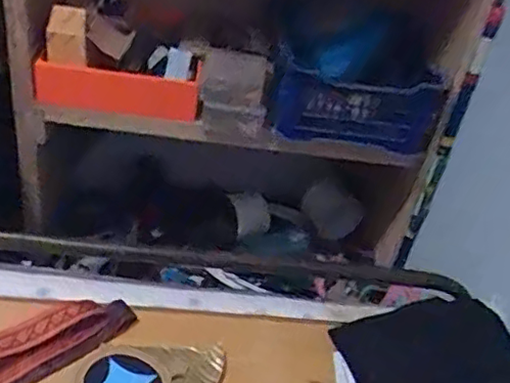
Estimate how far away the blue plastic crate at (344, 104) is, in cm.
111.1
